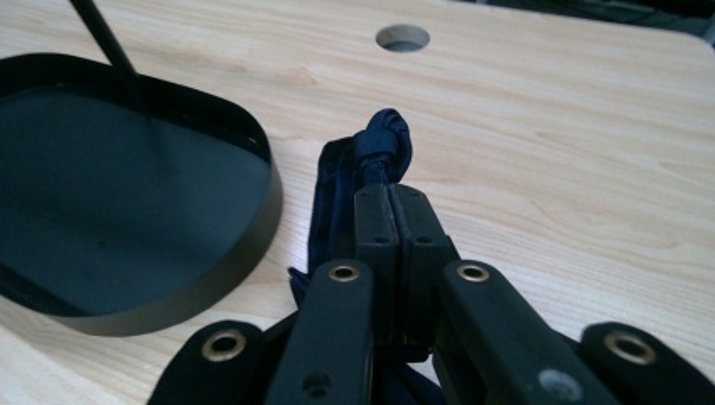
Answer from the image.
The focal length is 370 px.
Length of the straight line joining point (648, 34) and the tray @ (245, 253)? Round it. roughly 15 in
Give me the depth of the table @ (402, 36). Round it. roughly 14 in
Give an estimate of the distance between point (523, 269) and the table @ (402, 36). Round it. roughly 10 in
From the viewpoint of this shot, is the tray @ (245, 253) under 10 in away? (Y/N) Y
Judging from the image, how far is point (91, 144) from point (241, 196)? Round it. roughly 5 in
